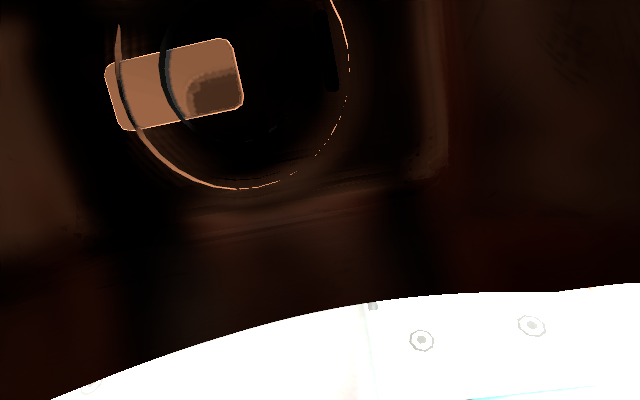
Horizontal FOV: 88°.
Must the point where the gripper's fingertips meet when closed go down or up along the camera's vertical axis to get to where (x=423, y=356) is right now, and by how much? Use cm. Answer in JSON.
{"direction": "down", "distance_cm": 3.1}

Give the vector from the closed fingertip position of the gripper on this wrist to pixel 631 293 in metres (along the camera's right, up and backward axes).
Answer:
(0.623, -0.188, -0.503)

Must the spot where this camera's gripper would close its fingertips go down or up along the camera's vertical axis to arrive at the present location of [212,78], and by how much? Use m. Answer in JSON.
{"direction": "up", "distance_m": 0.020}

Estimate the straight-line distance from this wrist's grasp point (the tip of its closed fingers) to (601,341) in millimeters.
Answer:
1392

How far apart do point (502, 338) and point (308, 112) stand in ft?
0.182

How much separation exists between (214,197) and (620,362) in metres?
1.531

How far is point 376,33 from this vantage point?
0.056 metres

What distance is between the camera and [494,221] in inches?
1.12

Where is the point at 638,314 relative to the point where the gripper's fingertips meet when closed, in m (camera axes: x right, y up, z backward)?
(1.034, -0.372, -0.916)

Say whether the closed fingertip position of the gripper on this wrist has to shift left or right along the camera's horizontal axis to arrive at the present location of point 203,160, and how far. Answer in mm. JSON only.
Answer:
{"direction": "left", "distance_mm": 20}

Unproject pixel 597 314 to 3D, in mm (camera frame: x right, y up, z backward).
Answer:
(909, -375, -1087)

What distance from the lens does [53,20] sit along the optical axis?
0.180ft

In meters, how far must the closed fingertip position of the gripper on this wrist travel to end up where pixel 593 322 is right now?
1.354

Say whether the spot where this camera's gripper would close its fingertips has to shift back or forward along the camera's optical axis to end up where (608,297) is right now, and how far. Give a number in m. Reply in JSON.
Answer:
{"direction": "forward", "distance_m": 0.521}

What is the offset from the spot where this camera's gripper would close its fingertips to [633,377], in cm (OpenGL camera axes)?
(102.7, -58.2, -92.7)

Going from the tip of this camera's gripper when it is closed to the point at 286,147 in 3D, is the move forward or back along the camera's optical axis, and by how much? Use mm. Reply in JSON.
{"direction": "back", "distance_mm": 99}

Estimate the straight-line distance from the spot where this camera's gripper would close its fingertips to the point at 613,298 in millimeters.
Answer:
817

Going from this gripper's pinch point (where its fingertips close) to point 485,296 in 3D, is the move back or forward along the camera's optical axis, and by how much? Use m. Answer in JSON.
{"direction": "back", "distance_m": 0.089}

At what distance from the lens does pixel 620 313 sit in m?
1.080
